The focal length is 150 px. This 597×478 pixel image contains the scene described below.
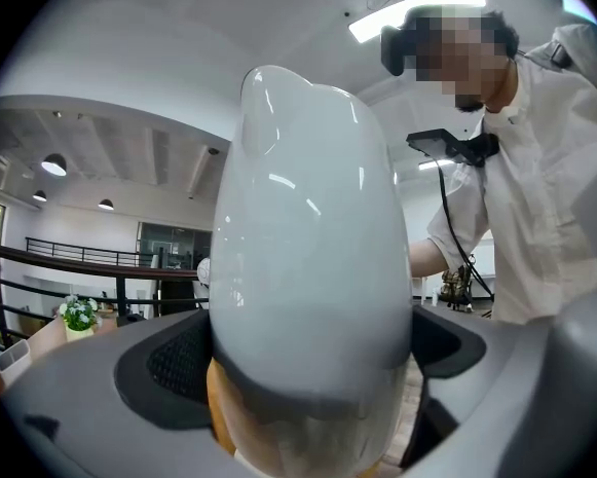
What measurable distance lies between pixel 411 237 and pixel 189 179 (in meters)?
7.158

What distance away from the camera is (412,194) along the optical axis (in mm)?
3651

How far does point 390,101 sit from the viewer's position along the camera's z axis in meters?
1.701

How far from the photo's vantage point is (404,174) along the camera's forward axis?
3383mm

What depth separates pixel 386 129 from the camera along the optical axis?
7.420ft

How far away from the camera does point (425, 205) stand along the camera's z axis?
339.1 centimetres

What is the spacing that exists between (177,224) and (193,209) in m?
0.834

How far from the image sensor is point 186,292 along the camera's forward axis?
5263 millimetres

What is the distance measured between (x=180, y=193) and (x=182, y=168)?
1.377 meters

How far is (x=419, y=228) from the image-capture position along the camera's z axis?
3472 mm

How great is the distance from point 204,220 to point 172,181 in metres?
1.878

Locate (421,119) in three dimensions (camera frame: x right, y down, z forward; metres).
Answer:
(2.101, -2.093, 1.801)

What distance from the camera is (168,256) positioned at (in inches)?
203.05

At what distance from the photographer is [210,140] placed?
1.209 meters

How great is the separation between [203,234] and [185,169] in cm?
284.8

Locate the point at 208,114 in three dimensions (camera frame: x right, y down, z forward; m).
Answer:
(-0.870, -1.155, 1.120)

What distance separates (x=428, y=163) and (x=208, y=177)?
598.7 cm

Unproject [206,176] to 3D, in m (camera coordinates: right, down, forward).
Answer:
(-3.042, -2.024, 4.514)
